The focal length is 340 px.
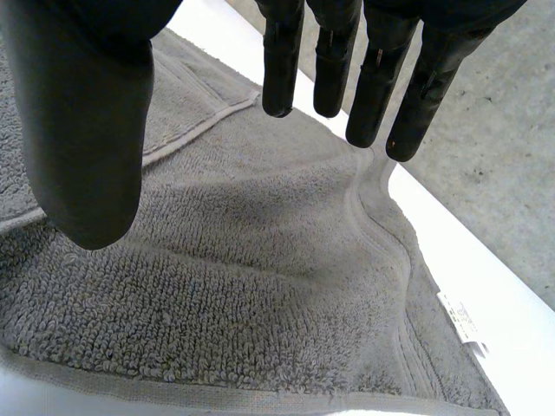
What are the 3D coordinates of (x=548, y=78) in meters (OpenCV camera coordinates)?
(0.396, -0.183, 0.489)

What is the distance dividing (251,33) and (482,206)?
1.794 feet

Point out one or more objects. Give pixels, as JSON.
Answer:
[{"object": "white tag", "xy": [460, 320]}]

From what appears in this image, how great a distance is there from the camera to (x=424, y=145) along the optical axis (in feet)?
1.969

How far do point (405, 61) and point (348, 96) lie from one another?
0.119 metres

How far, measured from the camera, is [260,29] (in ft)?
2.583

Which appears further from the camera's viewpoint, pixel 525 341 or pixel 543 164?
pixel 543 164

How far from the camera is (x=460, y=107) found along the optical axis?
56.1 cm

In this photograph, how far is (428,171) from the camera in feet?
1.973

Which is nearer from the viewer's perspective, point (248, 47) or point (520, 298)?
point (520, 298)

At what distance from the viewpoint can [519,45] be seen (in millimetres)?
504

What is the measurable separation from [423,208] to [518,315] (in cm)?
17.3

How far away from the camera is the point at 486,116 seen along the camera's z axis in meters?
0.541

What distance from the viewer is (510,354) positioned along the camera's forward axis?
0.320 m

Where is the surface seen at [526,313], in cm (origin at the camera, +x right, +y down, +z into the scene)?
(31.8, 13.6, 42.6)

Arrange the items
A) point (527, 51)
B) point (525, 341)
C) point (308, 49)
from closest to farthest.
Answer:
point (525, 341)
point (527, 51)
point (308, 49)

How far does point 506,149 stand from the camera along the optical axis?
1.733 feet

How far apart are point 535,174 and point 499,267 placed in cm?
15.0
